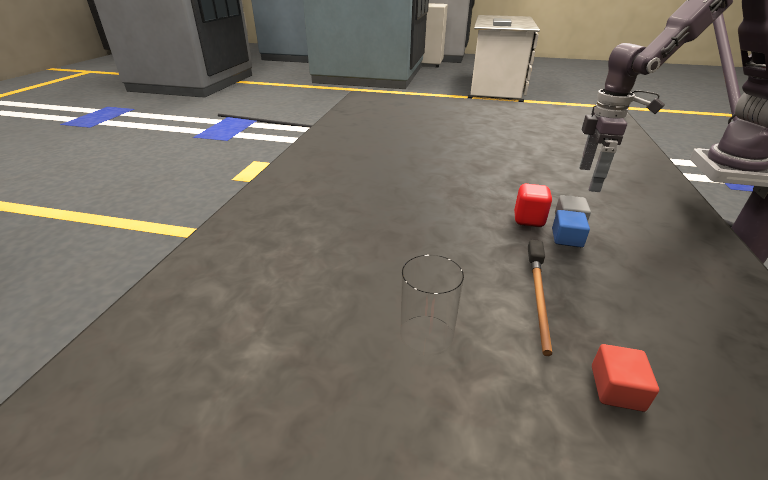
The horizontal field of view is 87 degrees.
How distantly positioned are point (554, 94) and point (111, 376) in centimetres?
566.8

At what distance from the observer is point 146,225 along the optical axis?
2.566 meters

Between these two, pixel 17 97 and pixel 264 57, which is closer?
pixel 17 97

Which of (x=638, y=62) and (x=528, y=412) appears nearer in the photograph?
(x=528, y=412)

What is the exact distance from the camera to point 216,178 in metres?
3.137

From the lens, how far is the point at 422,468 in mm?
526

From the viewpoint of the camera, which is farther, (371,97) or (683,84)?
(683,84)

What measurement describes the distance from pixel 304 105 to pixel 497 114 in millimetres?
3454

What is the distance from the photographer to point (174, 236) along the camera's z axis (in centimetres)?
247.6

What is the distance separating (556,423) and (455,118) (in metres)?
1.363

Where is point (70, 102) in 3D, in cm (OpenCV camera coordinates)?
(-365.8, -160.4, 475.8)

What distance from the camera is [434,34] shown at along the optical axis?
6.214 metres

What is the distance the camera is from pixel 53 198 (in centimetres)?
285.5

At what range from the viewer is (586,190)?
1173 millimetres

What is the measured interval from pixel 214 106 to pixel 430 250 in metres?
4.548

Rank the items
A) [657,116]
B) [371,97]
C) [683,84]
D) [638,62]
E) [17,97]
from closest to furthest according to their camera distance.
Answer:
[638,62], [371,97], [657,116], [17,97], [683,84]

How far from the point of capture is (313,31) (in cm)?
519.9

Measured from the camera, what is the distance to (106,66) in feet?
20.872

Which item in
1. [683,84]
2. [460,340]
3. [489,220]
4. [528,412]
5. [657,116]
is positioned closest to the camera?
[528,412]

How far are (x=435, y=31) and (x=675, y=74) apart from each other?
372.3cm

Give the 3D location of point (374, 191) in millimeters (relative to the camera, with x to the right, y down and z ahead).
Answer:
(-27, -138, 1158)

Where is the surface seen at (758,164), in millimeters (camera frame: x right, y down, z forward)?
(883, -178, 961)

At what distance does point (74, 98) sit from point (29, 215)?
3050 millimetres
